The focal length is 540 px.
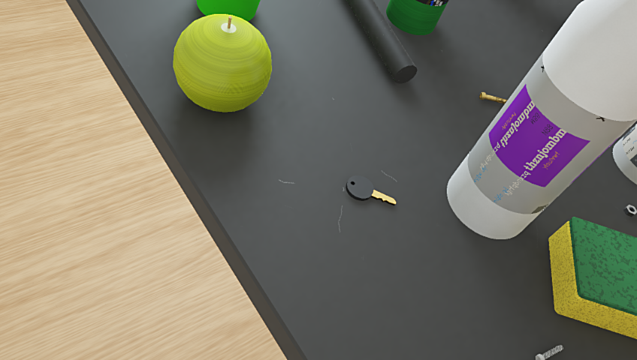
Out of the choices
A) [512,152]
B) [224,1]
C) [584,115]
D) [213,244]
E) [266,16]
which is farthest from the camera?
[213,244]

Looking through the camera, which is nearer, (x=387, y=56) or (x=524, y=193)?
(x=524, y=193)

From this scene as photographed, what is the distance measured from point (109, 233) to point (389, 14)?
1015 millimetres

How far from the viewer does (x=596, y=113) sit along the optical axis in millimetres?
344

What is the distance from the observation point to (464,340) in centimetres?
39.6

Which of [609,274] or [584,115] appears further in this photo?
[609,274]

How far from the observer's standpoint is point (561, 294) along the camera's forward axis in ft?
1.402

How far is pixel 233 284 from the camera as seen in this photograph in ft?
4.477

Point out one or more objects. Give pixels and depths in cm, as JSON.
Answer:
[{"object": "key", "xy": [365, 190], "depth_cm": 45.2}, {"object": "bolt", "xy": [549, 353], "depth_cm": 40.1}]

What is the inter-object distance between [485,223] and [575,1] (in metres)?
0.476

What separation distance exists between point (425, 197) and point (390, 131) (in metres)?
0.076

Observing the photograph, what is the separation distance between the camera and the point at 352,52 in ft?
1.850

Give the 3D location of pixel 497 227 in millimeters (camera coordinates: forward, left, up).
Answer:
(447, -148, -39)

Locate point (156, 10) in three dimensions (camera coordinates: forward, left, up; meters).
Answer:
(0.526, 0.157, 0.164)

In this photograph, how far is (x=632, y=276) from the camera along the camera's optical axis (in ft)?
1.395

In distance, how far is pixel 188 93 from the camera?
435 mm

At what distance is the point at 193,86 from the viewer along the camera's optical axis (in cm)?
42.4

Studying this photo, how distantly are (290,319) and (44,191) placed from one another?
122.4 centimetres
